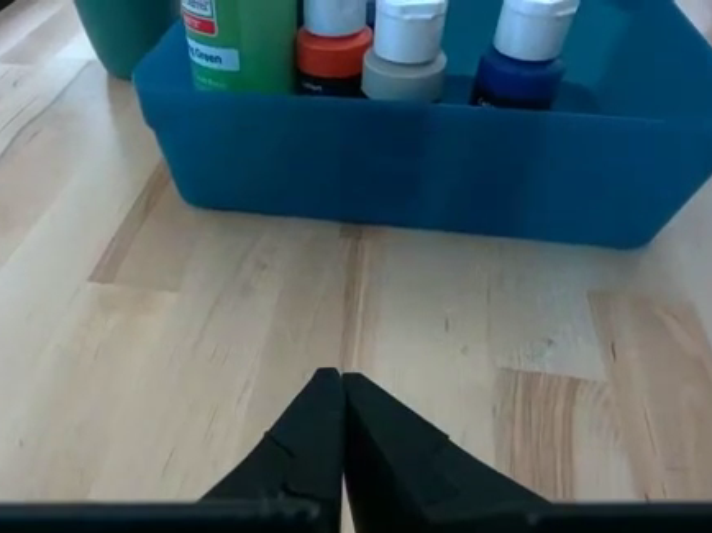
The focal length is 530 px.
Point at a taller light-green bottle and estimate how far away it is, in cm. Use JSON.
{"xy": [241, 31], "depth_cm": 21.0}
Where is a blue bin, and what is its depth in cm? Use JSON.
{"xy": [576, 174], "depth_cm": 21.6}
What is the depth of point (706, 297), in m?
0.23
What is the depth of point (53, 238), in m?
0.26
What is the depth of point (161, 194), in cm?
28.5
